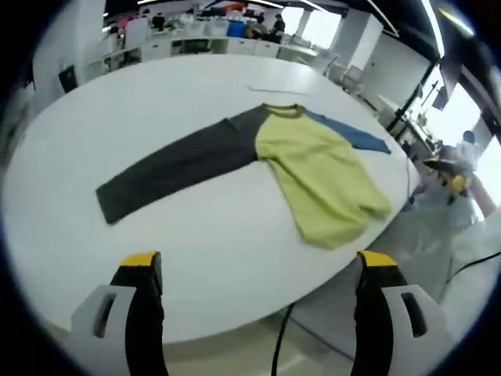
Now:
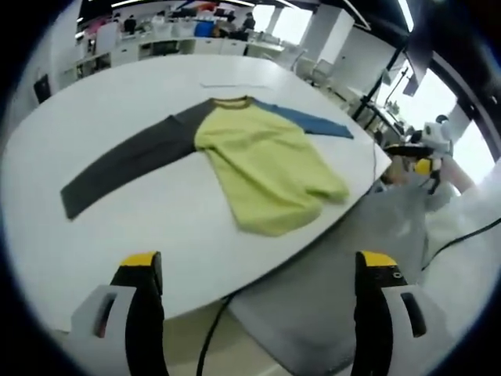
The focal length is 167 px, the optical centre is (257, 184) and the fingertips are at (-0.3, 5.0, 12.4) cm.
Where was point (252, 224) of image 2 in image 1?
[316, 238]
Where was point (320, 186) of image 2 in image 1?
[369, 203]
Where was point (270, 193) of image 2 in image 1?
[329, 208]
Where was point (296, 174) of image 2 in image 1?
[350, 190]
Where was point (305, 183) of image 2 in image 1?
[358, 200]
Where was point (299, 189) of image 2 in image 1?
[354, 206]
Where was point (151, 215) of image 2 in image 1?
[211, 225]
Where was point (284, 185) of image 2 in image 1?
[341, 200]
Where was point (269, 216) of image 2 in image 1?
[329, 230]
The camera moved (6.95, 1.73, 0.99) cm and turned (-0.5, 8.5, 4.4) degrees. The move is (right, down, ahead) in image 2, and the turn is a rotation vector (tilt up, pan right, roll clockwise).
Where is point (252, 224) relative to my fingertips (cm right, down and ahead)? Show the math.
Match in image 1: (316, 238)
Lens distortion: too large to triangulate
Depth by eye ≈ 25.4 cm
Right of the camera ≈ -0.7 cm
Down from the camera ≈ 6.3 cm
From the fingertips = (right, down, depth) - fingertips = (-0.7, 6.3, 25.4) - (-0.3, 5.0, 12.4) = (-0.4, 1.3, 13.0) cm
Between the fingers? no
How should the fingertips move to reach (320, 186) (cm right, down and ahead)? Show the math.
Match in image 1: (369, 203)
Lens distortion: too large to triangulate
Depth by eye ≈ 32.6 cm
Right of the camera ≈ 13.1 cm
Down from the camera ≈ 0.6 cm
From the fingertips = (right, down, depth) - fingertips = (13.1, 0.6, 32.6) - (-0.3, 5.0, 12.4) = (13.4, -4.4, 20.2) cm
Between the fingers? no
